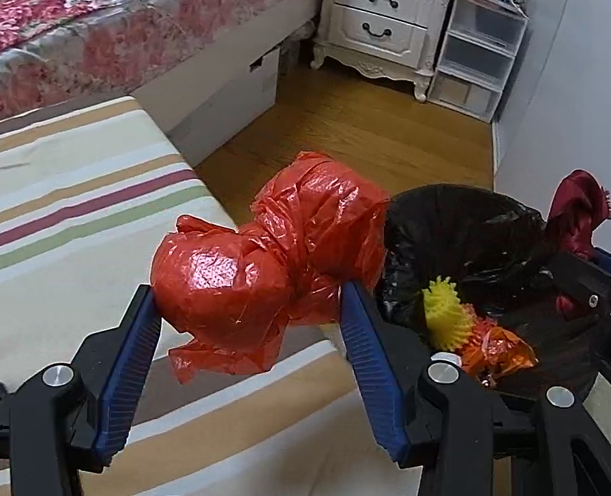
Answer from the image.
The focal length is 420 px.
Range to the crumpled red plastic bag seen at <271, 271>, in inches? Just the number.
4.4
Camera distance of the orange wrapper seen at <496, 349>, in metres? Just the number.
0.376
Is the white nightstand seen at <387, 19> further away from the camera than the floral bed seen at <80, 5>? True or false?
True
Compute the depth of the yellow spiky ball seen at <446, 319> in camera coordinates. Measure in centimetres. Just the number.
40.2
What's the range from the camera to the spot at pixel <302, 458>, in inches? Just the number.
7.0
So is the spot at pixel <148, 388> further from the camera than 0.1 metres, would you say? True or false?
True
